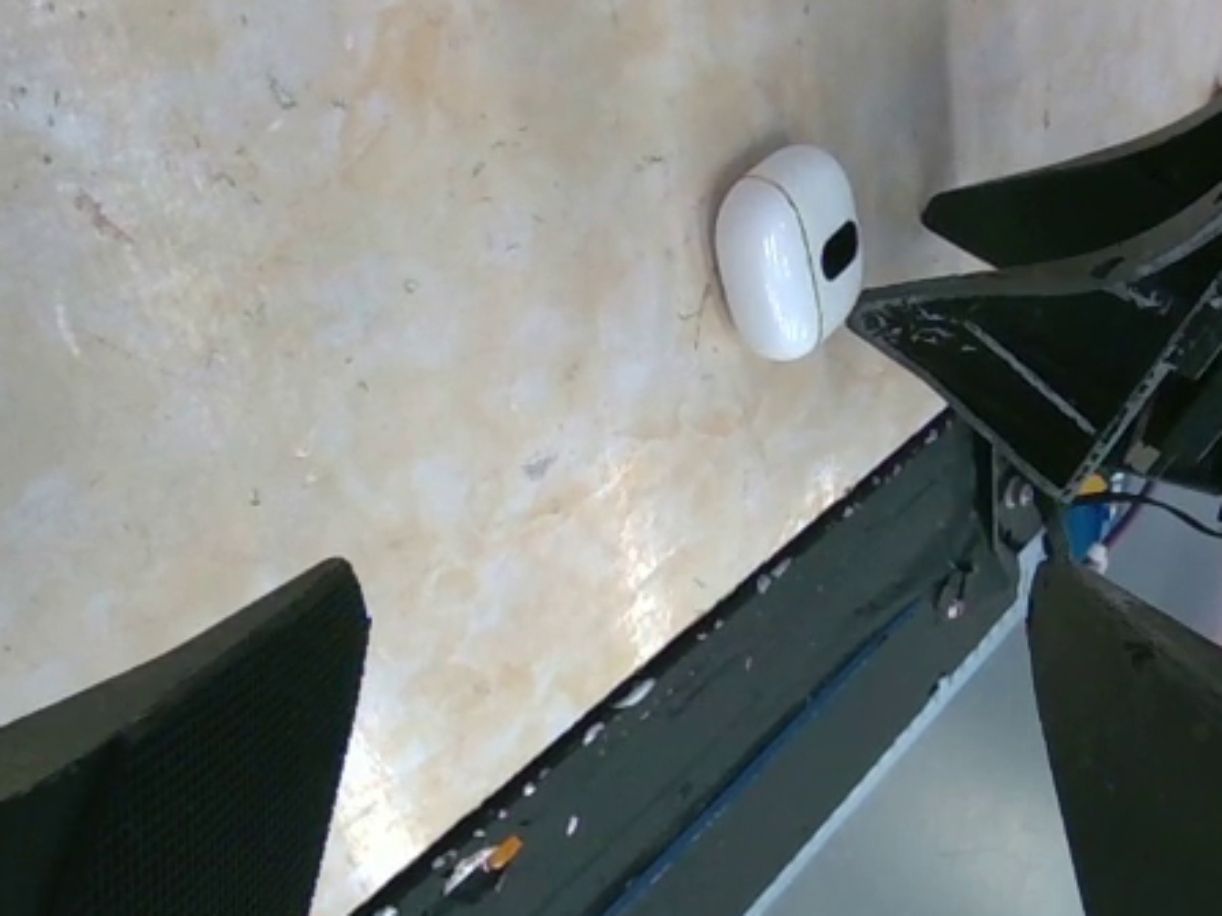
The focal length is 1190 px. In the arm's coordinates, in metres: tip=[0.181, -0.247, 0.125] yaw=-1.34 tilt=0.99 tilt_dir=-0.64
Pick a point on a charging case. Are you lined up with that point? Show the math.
Charging case: at (785, 211)
Where the gripper would land if it went straight down: (234, 420)
Offset right in the picture ≈ 0.145 m
Offset up in the picture ≈ 0.028 m
Picture right, in the arm's axes = (cos(yaw), sin(yaw)) = (cos(-1.34), sin(-1.34)) = (0.229, -0.973)
Picture up, in the arm's axes = (-sin(yaw), cos(yaw)) = (0.973, 0.229)
Move = offset right · picture right + offset up · picture up = 0.145 · (0.229, -0.973) + 0.028 · (0.973, 0.229) = (0.060, -0.135) m
Target = tip + move = (0.181, -0.247) + (0.060, -0.135) = (0.241, -0.382) m
Distance to move = √(0.060² + (-0.135)²) = 0.148 m
Lined up (within 0.02 m)? 0.148 ≥ 0.02, so no
